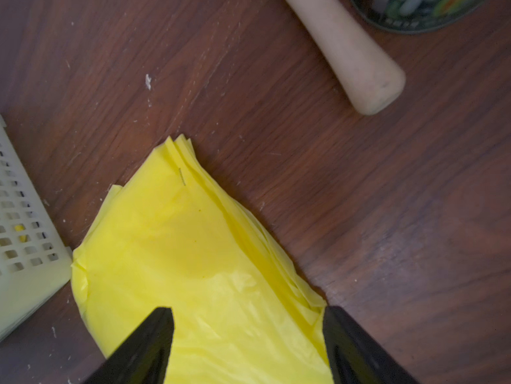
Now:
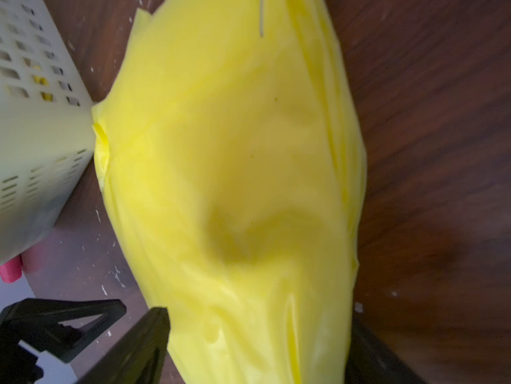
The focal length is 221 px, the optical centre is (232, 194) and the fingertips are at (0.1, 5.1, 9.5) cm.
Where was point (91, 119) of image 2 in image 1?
[71, 261]
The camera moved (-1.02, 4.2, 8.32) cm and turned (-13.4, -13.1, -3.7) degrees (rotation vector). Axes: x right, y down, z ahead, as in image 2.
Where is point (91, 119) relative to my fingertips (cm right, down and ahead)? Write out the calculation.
Same point in image 1: (71, 261)
Lens distortion: small, but non-square pixels can throw off triangulation
Depth by eye ≈ 15.8 cm
Right of the camera ≈ -10.1 cm
Down from the camera ≈ -5.0 cm
Offset = (right, down, depth) - fingertips = (-10.1, -5.0, 15.8) - (0.1, 5.1, 9.5) = (-10.2, -10.1, 6.3) cm
Would the fingertips close on that exact spot? no
